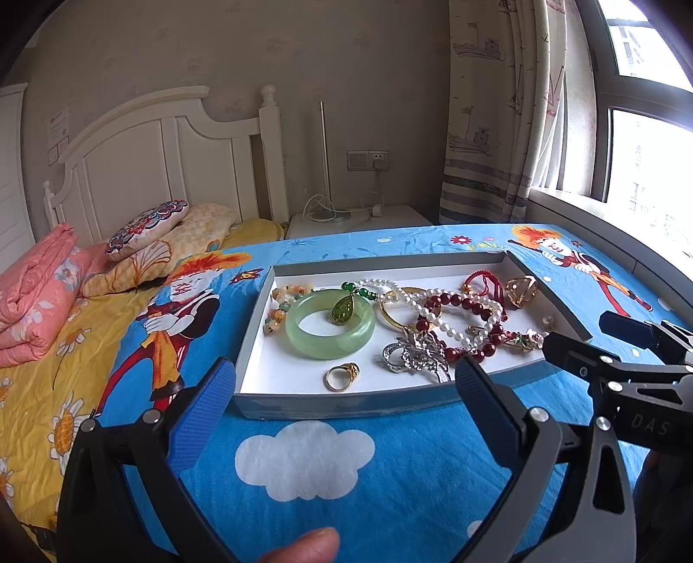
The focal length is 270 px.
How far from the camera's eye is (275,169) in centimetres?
95.5

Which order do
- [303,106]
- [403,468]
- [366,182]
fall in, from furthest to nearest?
1. [366,182]
2. [303,106]
3. [403,468]

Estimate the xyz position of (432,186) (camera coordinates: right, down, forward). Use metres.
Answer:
(0.397, -0.448, 1.109)

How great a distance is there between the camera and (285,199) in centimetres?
102.5

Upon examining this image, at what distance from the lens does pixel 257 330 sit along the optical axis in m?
0.218

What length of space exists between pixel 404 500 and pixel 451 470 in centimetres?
3.4

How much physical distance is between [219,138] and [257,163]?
19.8 cm

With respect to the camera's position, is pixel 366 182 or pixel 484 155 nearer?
pixel 484 155

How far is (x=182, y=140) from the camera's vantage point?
2.726 feet

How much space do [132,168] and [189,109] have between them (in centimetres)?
38.3

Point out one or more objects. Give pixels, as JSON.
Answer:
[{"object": "gold ring", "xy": [342, 376]}, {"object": "jade bangle", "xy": [330, 325]}]

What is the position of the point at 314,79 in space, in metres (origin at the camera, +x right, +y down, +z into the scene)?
(-0.122, -0.809, 0.823)

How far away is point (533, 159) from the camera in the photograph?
1.656 feet

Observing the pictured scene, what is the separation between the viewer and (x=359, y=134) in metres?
0.964

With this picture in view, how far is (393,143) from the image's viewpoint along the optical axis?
0.997 metres

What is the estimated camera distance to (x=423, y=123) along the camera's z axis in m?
0.959

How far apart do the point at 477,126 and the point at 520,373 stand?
85.1cm

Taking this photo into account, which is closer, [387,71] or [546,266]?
[546,266]
